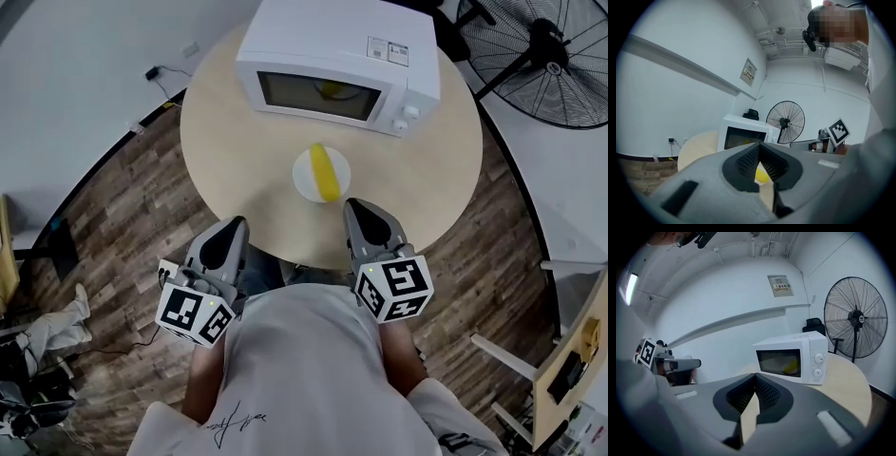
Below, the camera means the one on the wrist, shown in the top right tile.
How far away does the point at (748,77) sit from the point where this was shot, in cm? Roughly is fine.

150cm or so.

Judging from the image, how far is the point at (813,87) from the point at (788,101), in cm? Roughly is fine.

99cm

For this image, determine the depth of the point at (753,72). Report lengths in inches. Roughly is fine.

I'd estimate 63in.

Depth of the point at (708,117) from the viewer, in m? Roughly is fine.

Roughly 1.02m.

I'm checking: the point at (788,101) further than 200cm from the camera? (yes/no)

No.

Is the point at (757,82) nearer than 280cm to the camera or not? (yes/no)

Yes.

